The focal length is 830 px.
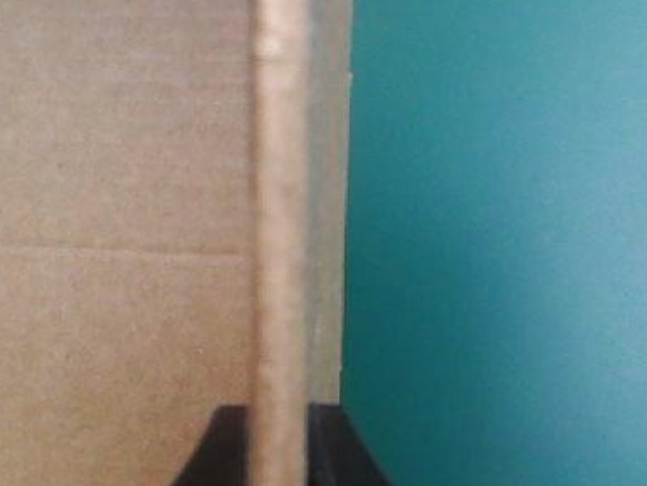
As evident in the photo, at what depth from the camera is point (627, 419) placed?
0.277 meters

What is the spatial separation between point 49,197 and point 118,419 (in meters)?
0.050

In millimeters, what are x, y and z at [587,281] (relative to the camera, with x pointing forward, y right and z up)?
(292, 90, -13)

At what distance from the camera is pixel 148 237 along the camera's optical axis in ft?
0.561

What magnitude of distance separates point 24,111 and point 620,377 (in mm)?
207

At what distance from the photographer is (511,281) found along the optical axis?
0.984 ft

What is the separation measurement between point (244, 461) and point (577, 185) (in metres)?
0.230

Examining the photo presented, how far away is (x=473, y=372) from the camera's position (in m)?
0.296

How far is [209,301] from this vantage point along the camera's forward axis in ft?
0.566

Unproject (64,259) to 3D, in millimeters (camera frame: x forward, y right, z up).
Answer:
(172, -54, -4)

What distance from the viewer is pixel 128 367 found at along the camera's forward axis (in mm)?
175

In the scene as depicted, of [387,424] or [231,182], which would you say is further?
[387,424]

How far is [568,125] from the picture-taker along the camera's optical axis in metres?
0.308

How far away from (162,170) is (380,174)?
167mm

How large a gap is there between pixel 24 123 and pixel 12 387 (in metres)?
0.057

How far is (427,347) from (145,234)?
6.19 inches

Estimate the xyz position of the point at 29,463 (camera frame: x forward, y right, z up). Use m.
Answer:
(0.179, -0.064, -0.048)

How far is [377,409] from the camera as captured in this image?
0.303m

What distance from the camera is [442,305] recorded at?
0.306 metres

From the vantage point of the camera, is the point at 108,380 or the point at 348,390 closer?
the point at 108,380
